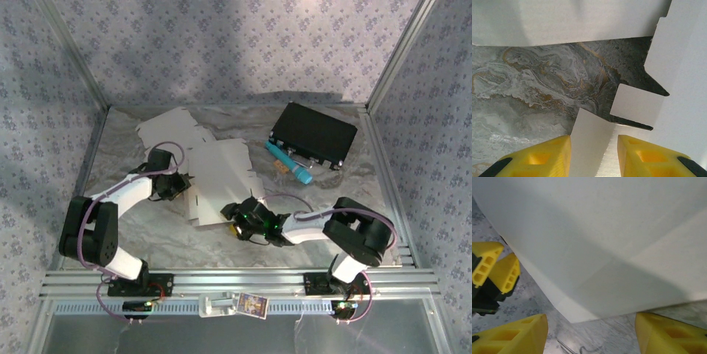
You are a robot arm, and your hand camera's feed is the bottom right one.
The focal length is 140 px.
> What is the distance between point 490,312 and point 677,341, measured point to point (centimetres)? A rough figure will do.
26 centimetres
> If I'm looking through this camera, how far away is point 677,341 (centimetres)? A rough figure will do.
6 centimetres
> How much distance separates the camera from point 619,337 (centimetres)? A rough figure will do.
14 centimetres
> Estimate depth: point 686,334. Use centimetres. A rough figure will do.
7 centimetres
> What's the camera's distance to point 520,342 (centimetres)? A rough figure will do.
6 centimetres
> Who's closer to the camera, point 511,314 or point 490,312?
Point 490,312
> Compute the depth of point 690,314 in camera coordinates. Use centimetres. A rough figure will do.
7 centimetres
